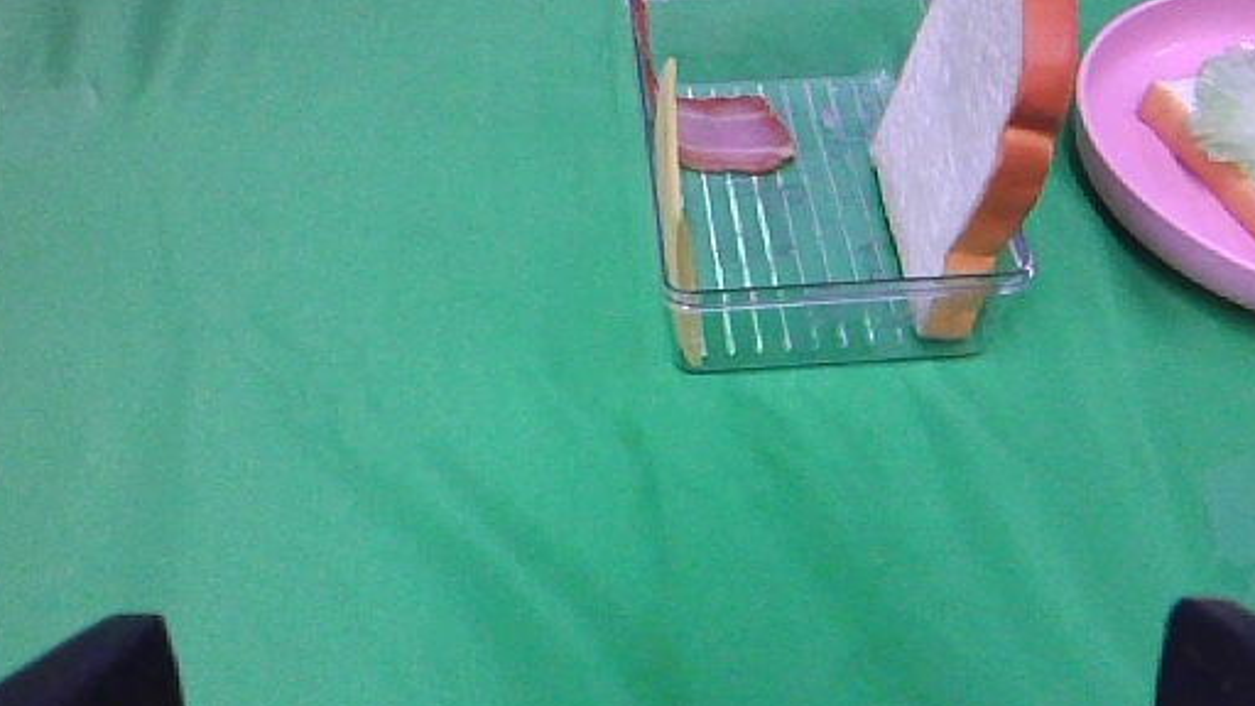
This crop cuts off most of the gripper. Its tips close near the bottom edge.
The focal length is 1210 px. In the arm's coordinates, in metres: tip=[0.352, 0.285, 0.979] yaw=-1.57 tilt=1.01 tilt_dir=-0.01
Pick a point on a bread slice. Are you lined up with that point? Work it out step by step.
Bread slice: at (984, 89)
Spot straight below the gripper: below the picture
Offset right in the picture ≈ 0.113 m
Offset up in the picture ≈ 0.279 m
Picture right, in the arm's axes = (cos(yaw), sin(yaw)) = (cos(-1.57), sin(-1.57)) = (0.001, -1.000)
Picture up, in the arm's axes = (-sin(yaw), cos(yaw)) = (1.000, 0.001)
Move = offset right * picture right + offset up * picture up = 0.113 * (0.001, -1.000) + 0.279 * (1.000, 0.001) = (0.279, -0.113) m
New position = tip + move = (0.352, 0.285) + (0.279, -0.113) = (0.631, 0.172) m
Length of the move = sqrt(0.279^2 + (-0.113)^2) = 0.301 m
Lined up (within 0.02 m)? 0.301 >= 0.02, so no
